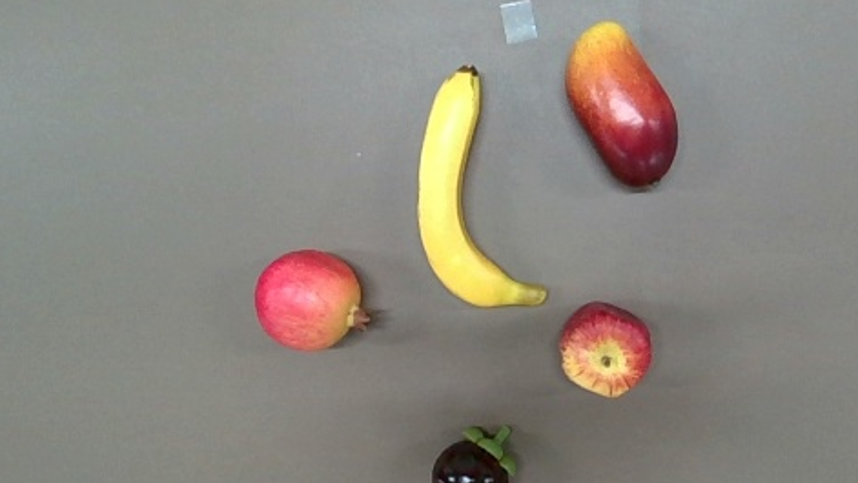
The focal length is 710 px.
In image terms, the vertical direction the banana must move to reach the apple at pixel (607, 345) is down.
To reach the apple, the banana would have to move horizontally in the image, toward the right.
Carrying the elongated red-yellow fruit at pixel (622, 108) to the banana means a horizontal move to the left in the frame.
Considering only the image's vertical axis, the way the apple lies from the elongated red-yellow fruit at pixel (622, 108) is down.
